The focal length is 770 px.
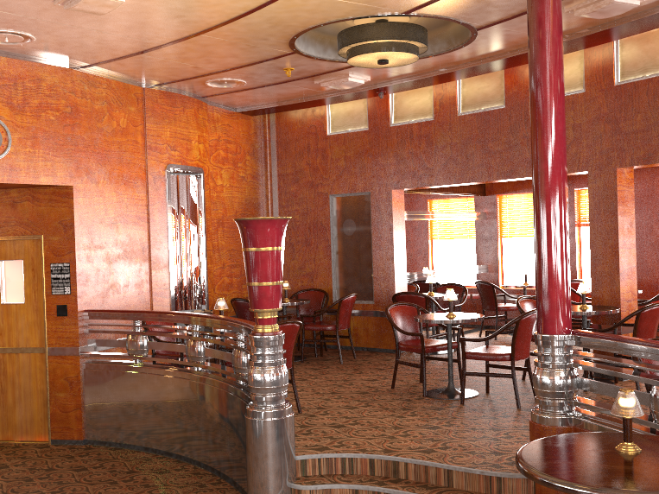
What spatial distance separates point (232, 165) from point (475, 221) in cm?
389

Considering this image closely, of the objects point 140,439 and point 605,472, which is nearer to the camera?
point 605,472

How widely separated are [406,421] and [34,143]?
161 inches

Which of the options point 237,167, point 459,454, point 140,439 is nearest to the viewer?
point 459,454

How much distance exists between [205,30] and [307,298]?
4.64 m

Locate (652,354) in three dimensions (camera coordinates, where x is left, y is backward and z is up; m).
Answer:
(-1.68, -3.99, -0.56)

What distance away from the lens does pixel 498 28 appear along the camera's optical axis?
6499 millimetres

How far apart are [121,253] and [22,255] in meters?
0.93

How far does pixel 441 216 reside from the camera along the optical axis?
10.8 m

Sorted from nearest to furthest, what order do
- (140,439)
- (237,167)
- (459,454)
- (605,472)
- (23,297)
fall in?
(605,472) < (459,454) < (140,439) < (23,297) < (237,167)

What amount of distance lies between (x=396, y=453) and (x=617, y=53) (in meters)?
4.54

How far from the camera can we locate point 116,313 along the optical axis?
712 centimetres

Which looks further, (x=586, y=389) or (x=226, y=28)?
(x=226, y=28)

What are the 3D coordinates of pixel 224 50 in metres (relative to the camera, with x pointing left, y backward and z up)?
(0.95, -6.93, 1.78)

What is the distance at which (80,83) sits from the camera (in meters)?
7.33

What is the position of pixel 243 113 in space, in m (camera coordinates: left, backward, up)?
(1.14, -10.09, 1.76)

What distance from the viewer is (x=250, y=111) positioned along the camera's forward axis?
393 inches

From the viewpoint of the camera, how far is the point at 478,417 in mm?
6126

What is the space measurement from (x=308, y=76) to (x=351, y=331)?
11.5 feet

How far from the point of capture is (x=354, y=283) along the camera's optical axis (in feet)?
32.9

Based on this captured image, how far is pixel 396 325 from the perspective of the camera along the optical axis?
7213mm

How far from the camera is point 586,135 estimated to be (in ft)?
25.1

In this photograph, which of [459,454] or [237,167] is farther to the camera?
[237,167]
